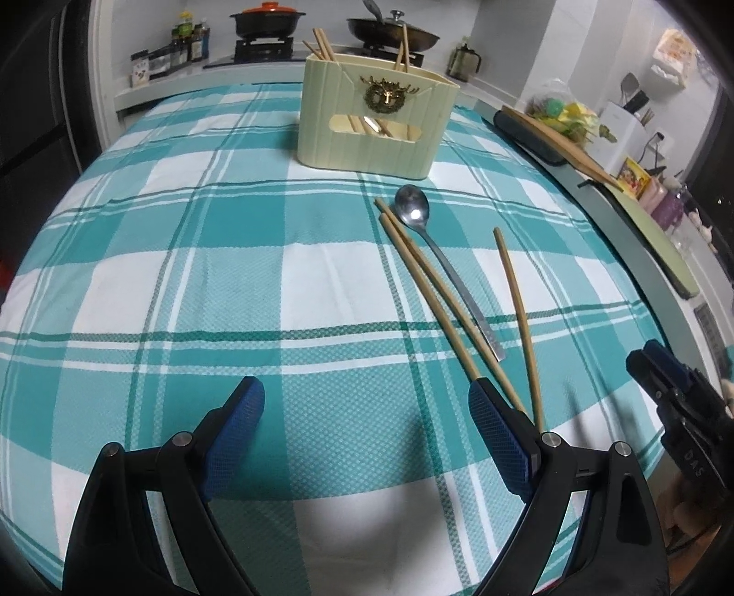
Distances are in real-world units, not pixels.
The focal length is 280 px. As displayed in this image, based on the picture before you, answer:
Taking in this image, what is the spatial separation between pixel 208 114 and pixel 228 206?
32.6 cm

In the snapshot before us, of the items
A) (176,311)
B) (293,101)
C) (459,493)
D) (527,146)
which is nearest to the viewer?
(459,493)

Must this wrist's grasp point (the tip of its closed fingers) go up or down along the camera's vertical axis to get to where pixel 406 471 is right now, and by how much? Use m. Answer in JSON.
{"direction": "down", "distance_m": 0.053}

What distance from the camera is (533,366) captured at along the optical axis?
18.1cm

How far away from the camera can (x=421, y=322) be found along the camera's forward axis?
7.42 inches

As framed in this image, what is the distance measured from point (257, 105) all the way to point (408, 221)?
0.406m

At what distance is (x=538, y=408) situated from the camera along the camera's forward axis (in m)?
0.161

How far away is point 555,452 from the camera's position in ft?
0.204

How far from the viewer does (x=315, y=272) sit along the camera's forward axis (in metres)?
0.197

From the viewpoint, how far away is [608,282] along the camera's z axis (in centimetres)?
28.1

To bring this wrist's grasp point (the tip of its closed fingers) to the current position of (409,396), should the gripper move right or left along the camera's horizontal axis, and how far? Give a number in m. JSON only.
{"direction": "right", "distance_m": 0.026}

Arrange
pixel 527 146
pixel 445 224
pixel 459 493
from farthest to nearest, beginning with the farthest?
pixel 527 146
pixel 445 224
pixel 459 493

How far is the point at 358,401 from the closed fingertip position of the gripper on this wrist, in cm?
2.7

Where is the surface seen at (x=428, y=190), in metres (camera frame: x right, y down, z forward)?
(0.072, -0.127, 0.295)

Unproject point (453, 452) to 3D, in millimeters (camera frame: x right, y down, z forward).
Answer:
(50, 84, 138)

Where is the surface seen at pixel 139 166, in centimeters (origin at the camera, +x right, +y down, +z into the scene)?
(-29.3, -17.9, 24.8)

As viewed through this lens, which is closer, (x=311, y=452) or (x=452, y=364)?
(x=311, y=452)

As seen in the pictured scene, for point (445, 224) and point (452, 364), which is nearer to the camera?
point (452, 364)

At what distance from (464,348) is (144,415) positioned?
0.667 ft

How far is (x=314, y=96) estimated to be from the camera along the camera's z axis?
217 millimetres

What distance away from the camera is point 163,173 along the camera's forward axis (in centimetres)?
24.4

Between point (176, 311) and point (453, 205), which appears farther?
point (453, 205)

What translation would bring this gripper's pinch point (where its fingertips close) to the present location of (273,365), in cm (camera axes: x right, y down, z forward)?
(-5.2, 0.0, 2.2)

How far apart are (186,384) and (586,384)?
298 mm

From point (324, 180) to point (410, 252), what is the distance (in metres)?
0.123

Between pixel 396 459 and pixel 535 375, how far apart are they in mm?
123

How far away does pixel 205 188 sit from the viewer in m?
0.235
